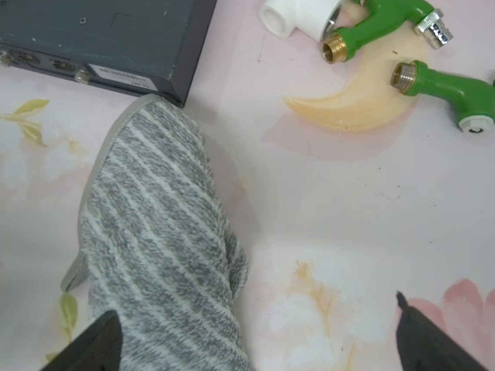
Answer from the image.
> From the viewpoint of someone standing in front of the camera but facing toward the lens, on which side, left or right, does the white tee at x=299, y=6 sit relative to the dishcloth at x=160, y=220?
Left
> If you cut out the dishcloth at x=160, y=220 and the white tee at x=299, y=6 and pasted them in a row reversing their left-to-right order, which would be leftmost, the dishcloth at x=160, y=220 or the white tee at x=299, y=6?
The white tee
> Reading the picture as a north-up map, is the dishcloth at x=160, y=220 further north than the white tee at x=299, y=6?
No
